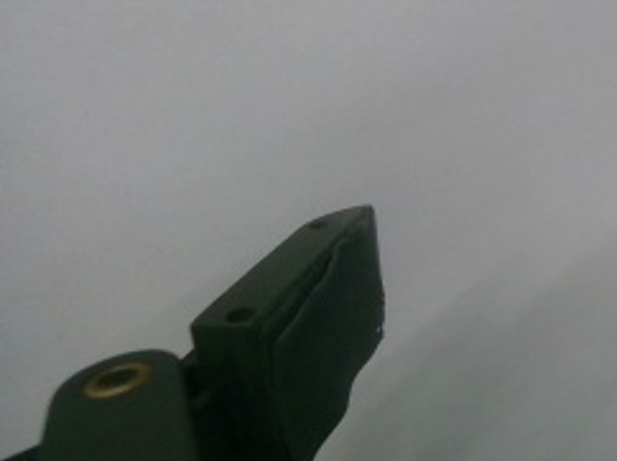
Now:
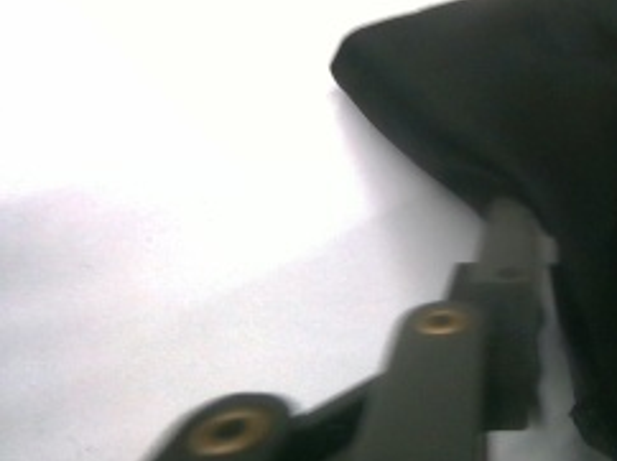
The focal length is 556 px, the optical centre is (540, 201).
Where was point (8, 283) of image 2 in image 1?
out of view
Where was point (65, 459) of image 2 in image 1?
out of view
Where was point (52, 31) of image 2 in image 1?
out of view
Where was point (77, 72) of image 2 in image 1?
out of view
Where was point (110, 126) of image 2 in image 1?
out of view
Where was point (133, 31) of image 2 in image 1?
out of view
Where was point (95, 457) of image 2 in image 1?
out of view
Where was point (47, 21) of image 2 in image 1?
out of view
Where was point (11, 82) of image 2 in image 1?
out of view
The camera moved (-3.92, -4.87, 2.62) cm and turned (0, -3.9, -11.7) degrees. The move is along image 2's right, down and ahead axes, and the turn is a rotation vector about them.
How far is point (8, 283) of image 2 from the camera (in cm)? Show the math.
Match in image 1: out of view, so can't triangulate
Depth ~ 11.8 cm
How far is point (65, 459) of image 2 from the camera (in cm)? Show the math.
Match in image 1: out of view, so can't triangulate
Depth ~ 10.3 cm
